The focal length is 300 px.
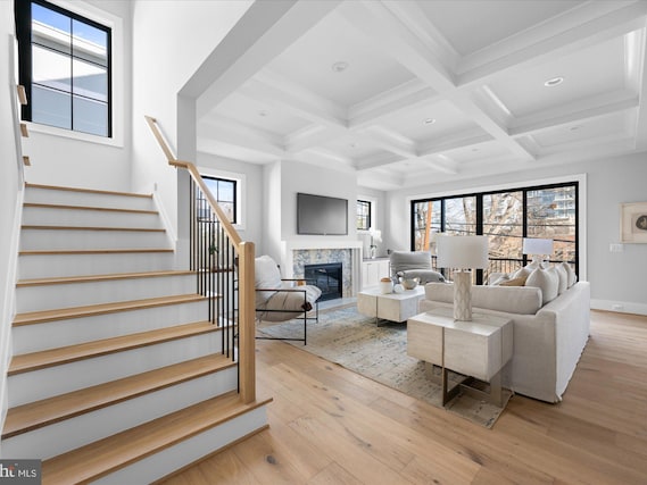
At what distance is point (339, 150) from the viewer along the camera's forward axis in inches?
224

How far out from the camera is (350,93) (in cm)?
356

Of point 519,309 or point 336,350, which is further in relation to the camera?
point 336,350

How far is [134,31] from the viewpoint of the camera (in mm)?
3795

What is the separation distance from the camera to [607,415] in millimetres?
2022

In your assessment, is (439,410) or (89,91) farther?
(89,91)

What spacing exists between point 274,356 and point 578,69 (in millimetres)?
4255

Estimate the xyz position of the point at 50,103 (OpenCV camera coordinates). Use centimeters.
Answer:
(-317, -161, 350)

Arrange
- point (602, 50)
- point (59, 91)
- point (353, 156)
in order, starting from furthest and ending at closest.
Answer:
point (353, 156) > point (59, 91) > point (602, 50)

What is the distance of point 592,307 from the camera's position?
5090 millimetres

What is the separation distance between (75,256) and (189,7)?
2222 millimetres

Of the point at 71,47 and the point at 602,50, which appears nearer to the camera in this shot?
the point at 602,50

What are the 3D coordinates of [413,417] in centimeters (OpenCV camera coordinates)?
(61, 119, 202)

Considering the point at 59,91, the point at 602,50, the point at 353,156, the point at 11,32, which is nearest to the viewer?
the point at 11,32

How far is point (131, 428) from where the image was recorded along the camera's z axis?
1613mm

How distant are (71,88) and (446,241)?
182 inches

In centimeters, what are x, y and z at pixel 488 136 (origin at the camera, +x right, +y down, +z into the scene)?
(248, -159, 444)

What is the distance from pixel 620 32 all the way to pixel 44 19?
5582mm

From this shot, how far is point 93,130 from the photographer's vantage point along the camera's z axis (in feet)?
12.2

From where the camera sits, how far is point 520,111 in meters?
3.95

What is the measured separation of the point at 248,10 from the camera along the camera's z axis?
69.5 inches

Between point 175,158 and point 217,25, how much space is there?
1193 mm

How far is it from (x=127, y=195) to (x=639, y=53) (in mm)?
4926
